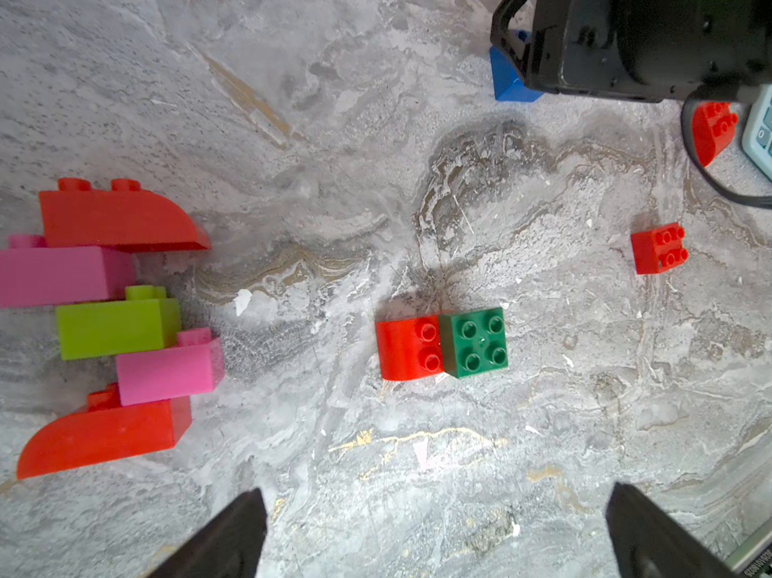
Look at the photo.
For my depth test, please say which of the lime brick @ 130,325 and the dark green lego brick @ 472,332 is the farther object.
The dark green lego brick.

Hey, how wide's the dark green lego brick @ 472,332?
About 3.5 cm.

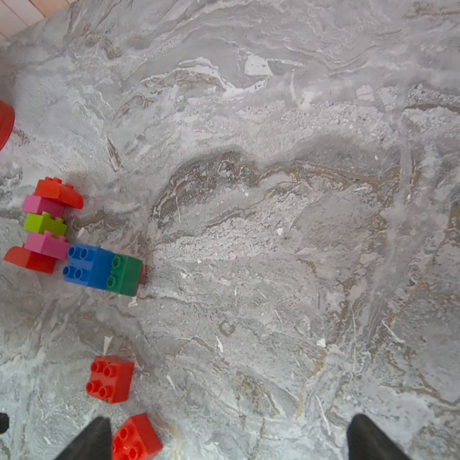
Hey, how wide's the blue brick?
About 3.9 cm.

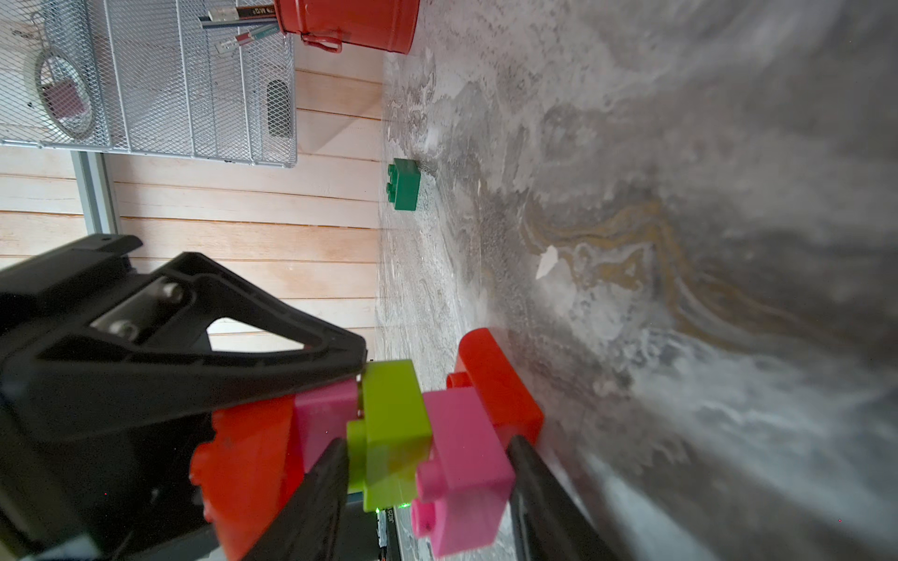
Hey, how wide's the lime green brick @ 388,439?
About 2.4 cm.

